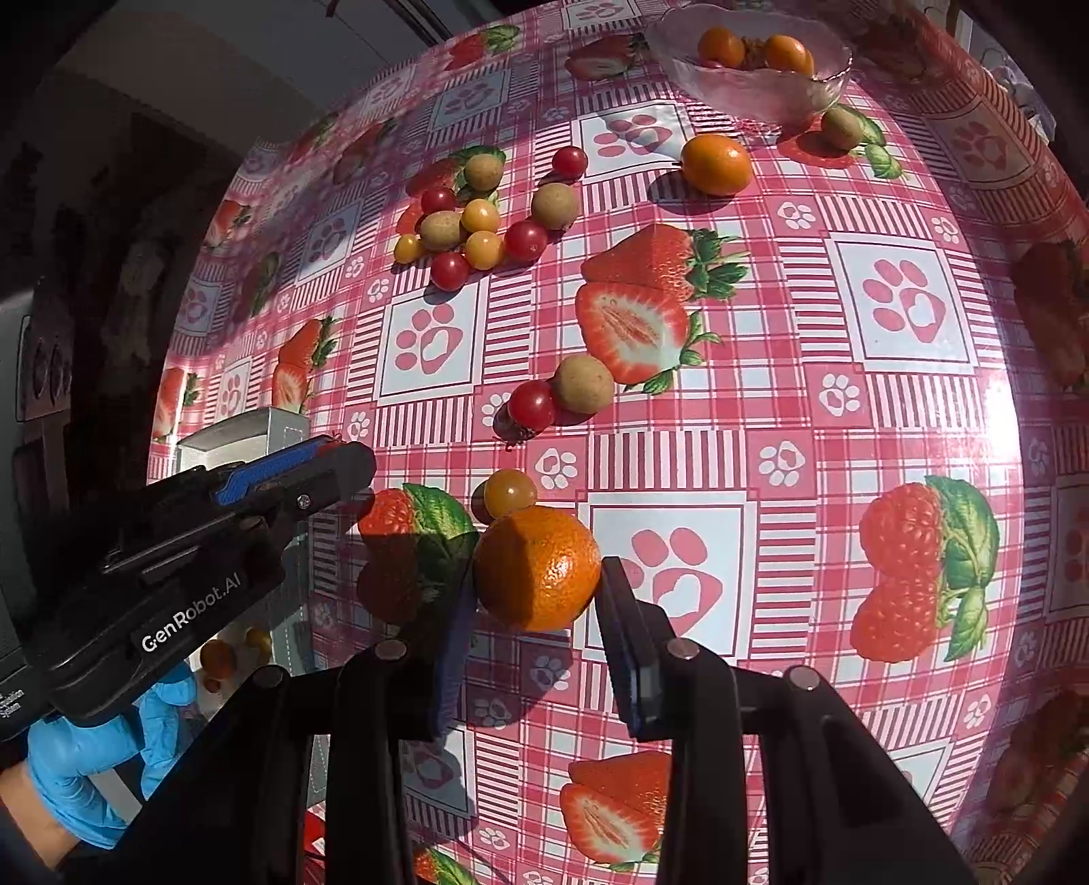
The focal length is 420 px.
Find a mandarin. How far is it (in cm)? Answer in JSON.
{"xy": [535, 560], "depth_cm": 10.8}
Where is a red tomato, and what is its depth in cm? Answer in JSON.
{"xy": [527, 237], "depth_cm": 19.1}
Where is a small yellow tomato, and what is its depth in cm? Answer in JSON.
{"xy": [482, 250], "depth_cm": 20.4}
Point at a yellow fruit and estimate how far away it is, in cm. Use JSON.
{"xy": [410, 247], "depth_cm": 23.2}
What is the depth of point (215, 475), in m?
0.142
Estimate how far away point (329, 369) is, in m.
0.264
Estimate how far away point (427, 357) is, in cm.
22.8
